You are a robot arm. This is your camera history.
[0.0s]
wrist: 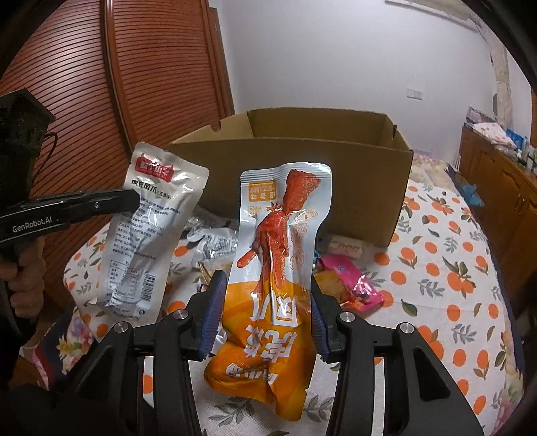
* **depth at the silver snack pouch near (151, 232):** 165 millimeters
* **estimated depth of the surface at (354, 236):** 232 millimeters
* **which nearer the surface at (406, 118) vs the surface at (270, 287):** the surface at (270, 287)
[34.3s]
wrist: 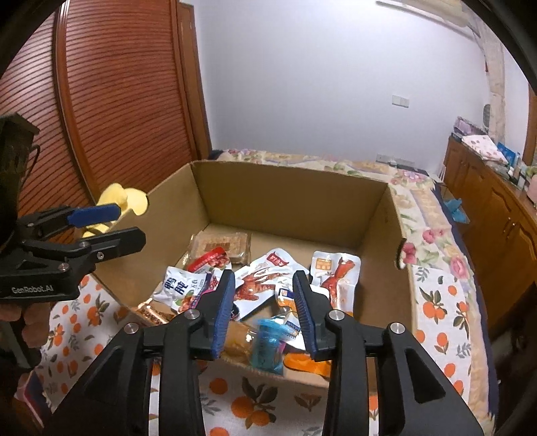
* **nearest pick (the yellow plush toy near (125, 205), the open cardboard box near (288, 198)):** the open cardboard box
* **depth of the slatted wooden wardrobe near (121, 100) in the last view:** 626 millimeters
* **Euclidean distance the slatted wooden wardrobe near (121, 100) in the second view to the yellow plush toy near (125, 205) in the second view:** 497 millimeters
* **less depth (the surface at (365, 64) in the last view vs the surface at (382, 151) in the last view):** the surface at (365, 64) in the last view
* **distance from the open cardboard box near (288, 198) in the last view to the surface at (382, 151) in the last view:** 1921 millimeters
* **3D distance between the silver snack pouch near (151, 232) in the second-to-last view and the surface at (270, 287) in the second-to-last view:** 119 millimeters
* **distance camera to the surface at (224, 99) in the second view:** 1871 millimeters
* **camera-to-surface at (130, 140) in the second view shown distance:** 747 millimeters
